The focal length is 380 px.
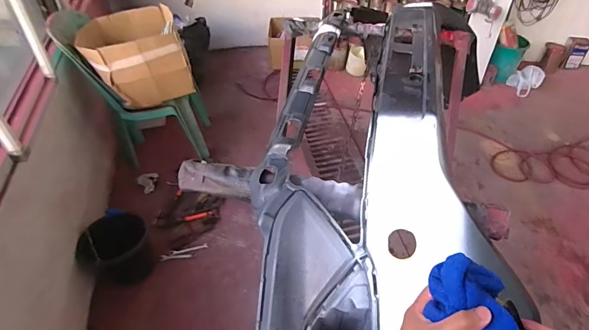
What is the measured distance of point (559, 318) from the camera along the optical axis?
1474mm

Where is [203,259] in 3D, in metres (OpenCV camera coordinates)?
(-0.422, 0.451, 1.863)

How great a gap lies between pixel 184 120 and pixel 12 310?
3.627 ft

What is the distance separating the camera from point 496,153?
7.264ft

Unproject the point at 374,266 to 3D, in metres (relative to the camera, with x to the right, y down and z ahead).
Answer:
(0.127, 0.159, 0.582)

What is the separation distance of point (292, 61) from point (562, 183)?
1.739 m

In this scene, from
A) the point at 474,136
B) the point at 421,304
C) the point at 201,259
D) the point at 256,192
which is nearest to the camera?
the point at 421,304

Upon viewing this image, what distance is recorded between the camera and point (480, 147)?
2.236 metres

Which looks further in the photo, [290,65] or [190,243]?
[190,243]

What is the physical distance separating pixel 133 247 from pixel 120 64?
786 mm

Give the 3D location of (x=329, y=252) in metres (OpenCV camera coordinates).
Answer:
(0.058, 0.141, 0.610)

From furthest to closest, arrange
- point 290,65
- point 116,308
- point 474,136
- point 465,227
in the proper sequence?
point 474,136
point 116,308
point 290,65
point 465,227

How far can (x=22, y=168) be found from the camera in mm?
1363

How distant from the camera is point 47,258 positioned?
4.544 feet

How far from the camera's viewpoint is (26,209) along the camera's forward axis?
1.359m

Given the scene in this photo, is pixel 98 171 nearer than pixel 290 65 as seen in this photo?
No

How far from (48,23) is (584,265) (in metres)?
2.673

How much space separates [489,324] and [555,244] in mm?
1700

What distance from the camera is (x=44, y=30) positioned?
1751 millimetres

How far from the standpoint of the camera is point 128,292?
167.8 cm

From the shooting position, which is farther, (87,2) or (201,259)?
(87,2)

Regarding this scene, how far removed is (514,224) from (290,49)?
1433 mm

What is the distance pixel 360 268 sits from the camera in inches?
23.40
